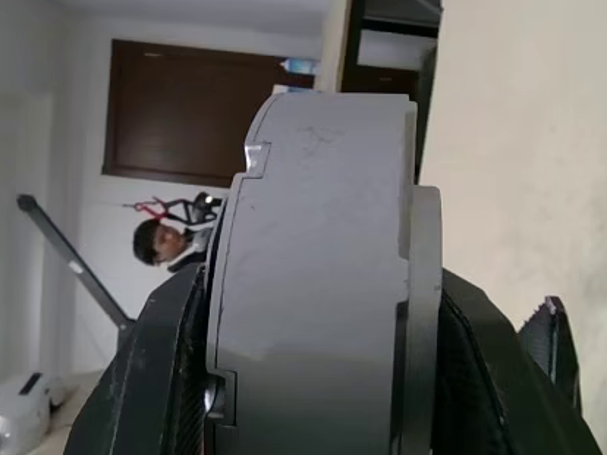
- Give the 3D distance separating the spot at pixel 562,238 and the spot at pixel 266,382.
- 0.282 m
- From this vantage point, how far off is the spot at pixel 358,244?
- 0.078 m
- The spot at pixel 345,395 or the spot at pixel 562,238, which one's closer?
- the spot at pixel 345,395
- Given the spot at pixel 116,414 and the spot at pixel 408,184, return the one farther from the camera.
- the spot at pixel 408,184
